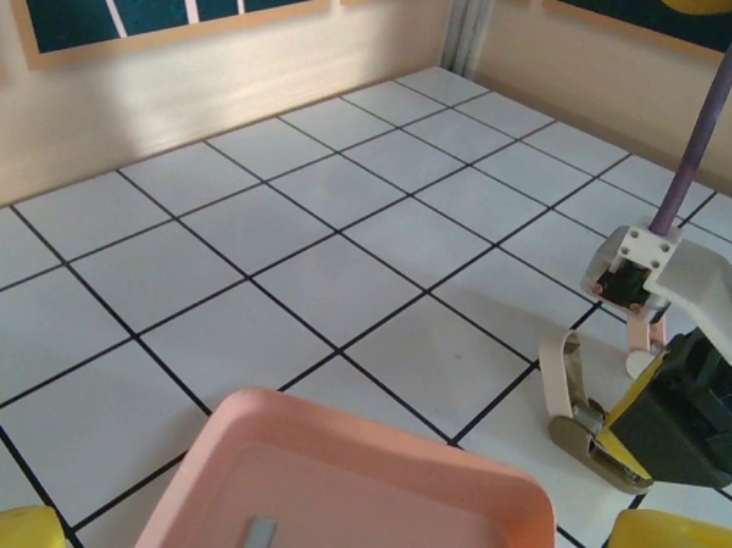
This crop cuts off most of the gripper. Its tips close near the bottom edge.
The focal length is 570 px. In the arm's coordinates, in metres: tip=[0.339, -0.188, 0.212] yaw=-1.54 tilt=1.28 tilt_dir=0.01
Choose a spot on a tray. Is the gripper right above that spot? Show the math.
Tray: at (345, 432)
Going straight down, the gripper lands: below the picture
Offset right in the picture ≈ 0.023 m
Offset up in the picture ≈ 0.147 m
Picture right, in the arm's axes = (cos(yaw), sin(yaw)) = (cos(-1.54), sin(-1.54)) = (0.031, -1.000)
Picture up, in the arm's axes = (-sin(yaw), cos(yaw)) = (1.000, 0.031)
Move = offset right · picture right + offset up · picture up = 0.023 · (0.031, -1.000) + 0.147 · (1.000, 0.031) = (0.148, -0.018) m
Target = tip + move = (0.339, -0.188) + (0.148, -0.018) = (0.487, -0.206) m
Distance to move = √(0.148² + (-0.018)²) = 0.149 m
Lined up (within 0.02 m)? 0.149 ≥ 0.02, so no
